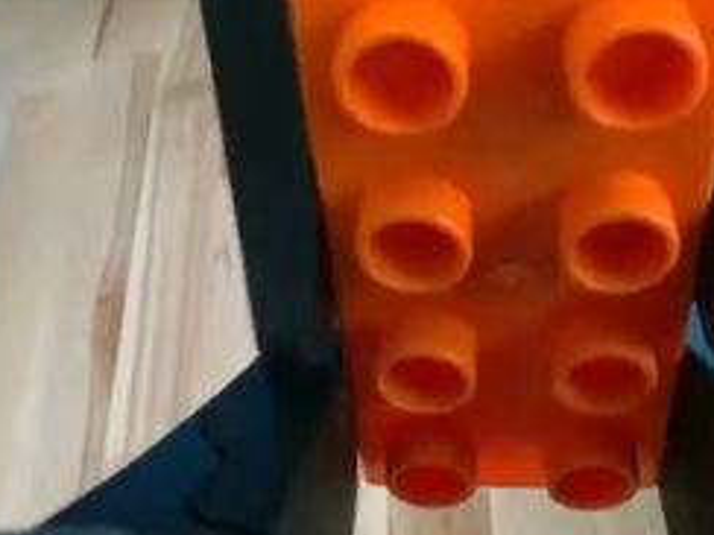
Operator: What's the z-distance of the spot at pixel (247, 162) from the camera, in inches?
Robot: about 3.5in
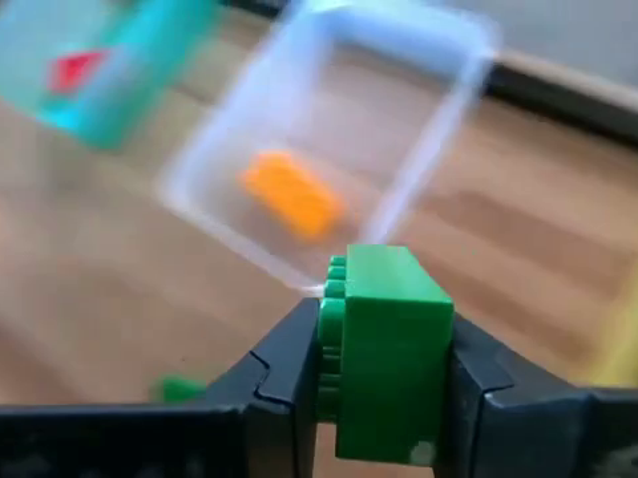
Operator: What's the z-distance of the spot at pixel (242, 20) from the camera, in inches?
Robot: about 14.9in
